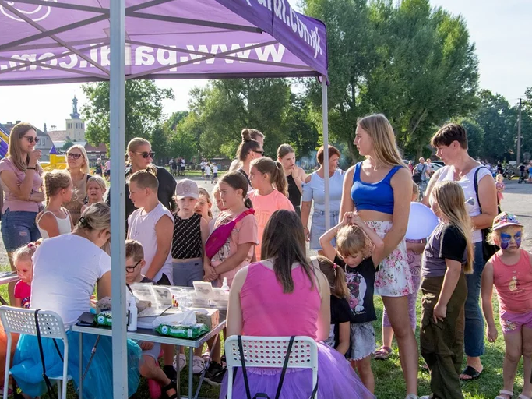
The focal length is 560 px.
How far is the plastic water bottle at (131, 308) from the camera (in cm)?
282.2
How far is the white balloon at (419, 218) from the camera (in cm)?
380.9
